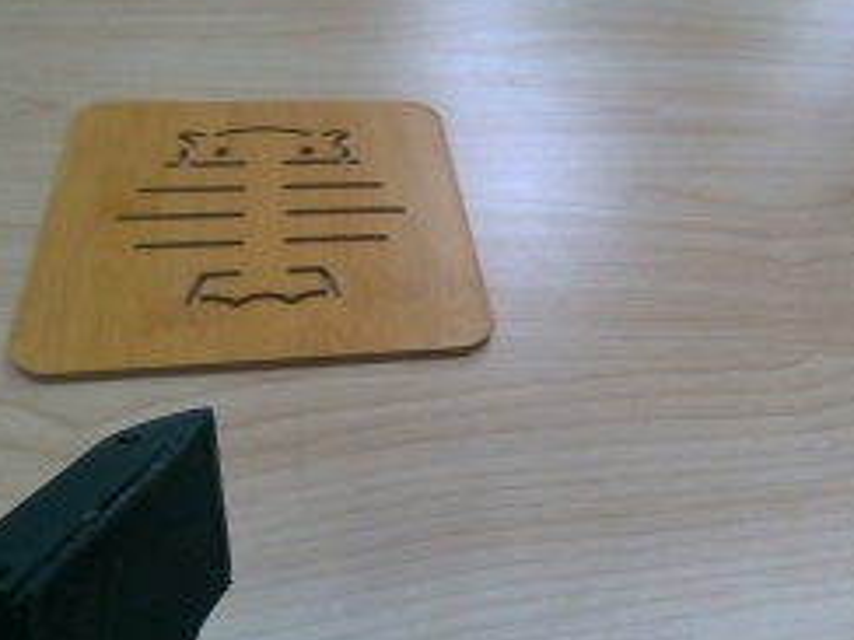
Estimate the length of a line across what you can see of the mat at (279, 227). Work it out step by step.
Physical size ~ 13.9 cm
Endpoints: (40, 242), (466, 217)
Apparent size = sqrt((466 - 40)**2 + (242 - 217)**2) = 427 px
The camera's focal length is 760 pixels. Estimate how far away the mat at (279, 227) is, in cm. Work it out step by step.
Depth = focal length * physical size / apparent size = 760 * 13.9 / 427 = 24.7 cm
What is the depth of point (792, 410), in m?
0.238
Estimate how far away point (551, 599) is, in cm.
18.8
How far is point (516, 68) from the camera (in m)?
0.356
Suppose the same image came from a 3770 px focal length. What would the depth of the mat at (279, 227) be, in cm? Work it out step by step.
Depth = focal length * physical size / apparent size = 3770 * 13.9 / 427 = 122.7 cm
